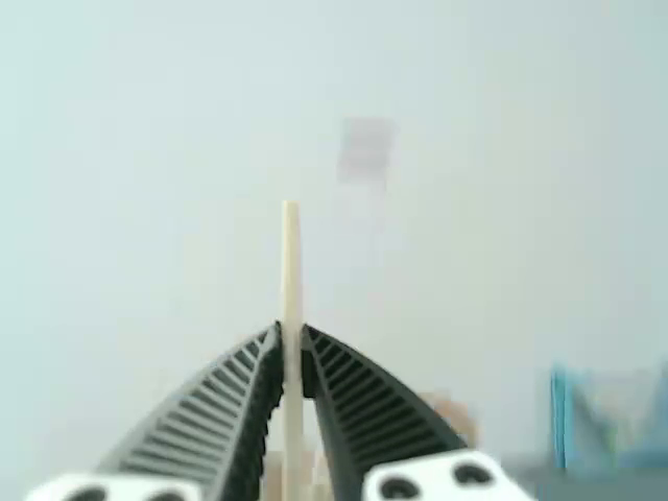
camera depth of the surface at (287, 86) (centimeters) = 48
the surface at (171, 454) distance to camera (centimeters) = 8
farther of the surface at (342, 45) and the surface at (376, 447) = surface at (342, 45)
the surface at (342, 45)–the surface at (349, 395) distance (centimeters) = 45
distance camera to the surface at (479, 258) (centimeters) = 55
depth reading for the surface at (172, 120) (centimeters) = 46
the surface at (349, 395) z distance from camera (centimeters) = 10
